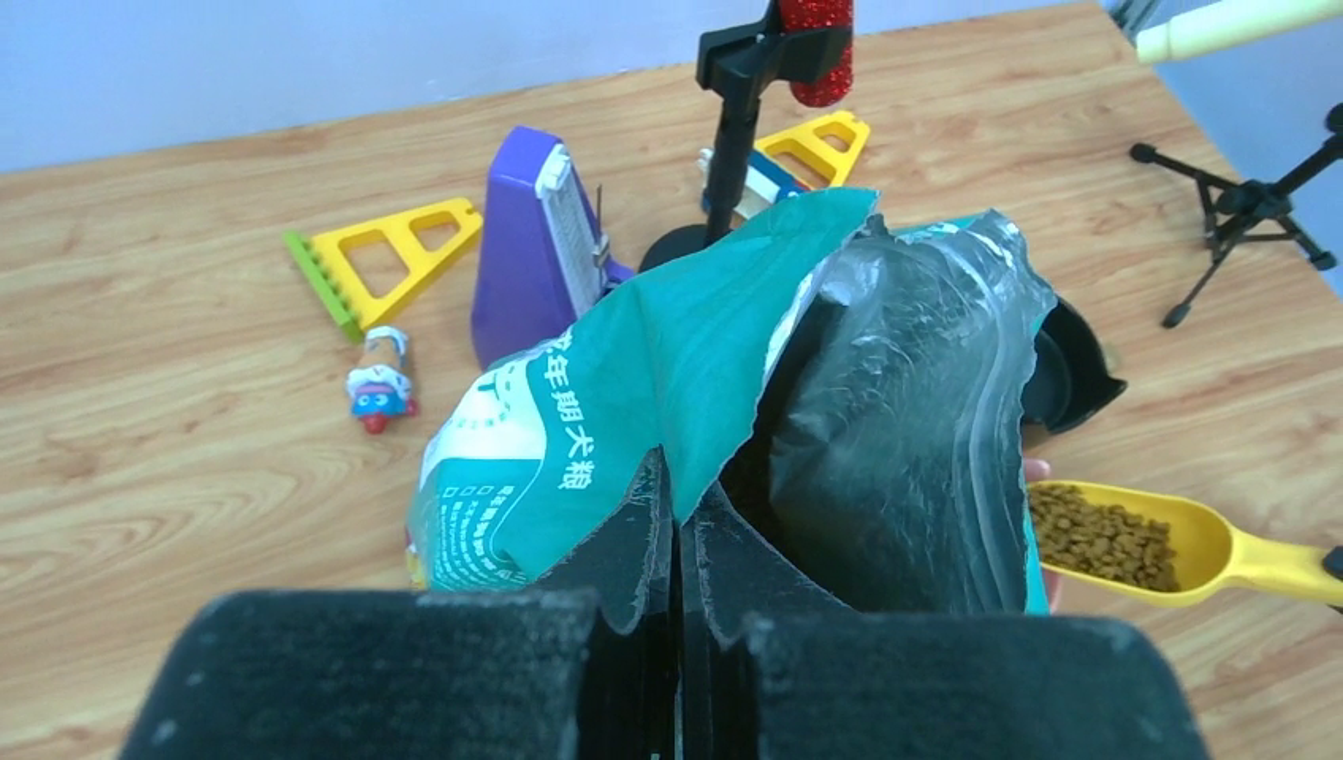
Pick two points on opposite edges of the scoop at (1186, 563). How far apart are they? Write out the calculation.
Real size: about 5.5 cm
Edge pixels: (1180, 606), (1197, 502)
Apparent size = sqrt((1197 - 1180)^2 + (606 - 502)^2) = 105 px
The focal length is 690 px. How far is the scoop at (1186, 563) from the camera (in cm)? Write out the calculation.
Depth = focal length * real size / apparent size = 690 * 5.5 / 105 = 36.1 cm
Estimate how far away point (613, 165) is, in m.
0.598
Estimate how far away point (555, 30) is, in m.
0.593
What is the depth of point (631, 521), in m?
0.103
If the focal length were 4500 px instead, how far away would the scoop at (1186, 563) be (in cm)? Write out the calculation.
Depth = focal length * real size / apparent size = 4500 * 5.5 / 105 = 235.7 cm
